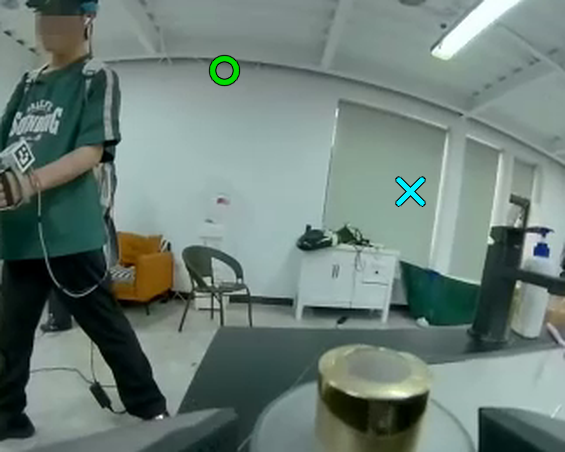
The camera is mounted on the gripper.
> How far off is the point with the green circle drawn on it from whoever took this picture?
2.96 m.
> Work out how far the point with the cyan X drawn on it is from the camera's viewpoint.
3.05 m.
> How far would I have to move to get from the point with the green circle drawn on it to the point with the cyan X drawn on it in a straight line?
2.56 m.
